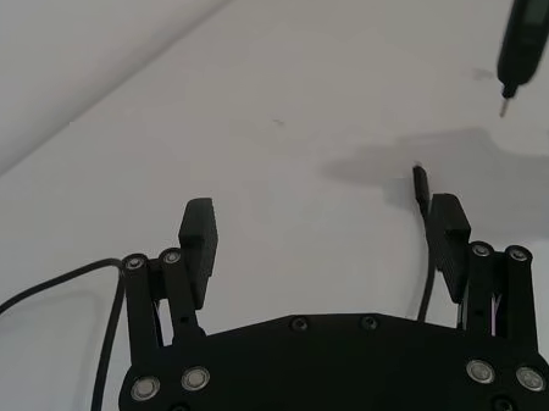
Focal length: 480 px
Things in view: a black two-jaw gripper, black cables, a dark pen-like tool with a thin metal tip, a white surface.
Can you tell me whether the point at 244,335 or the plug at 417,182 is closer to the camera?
the point at 244,335
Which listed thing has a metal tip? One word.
Tool
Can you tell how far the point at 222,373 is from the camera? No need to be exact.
about 11 centimetres
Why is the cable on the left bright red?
It isn't red; it's black.
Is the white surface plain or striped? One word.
Plain
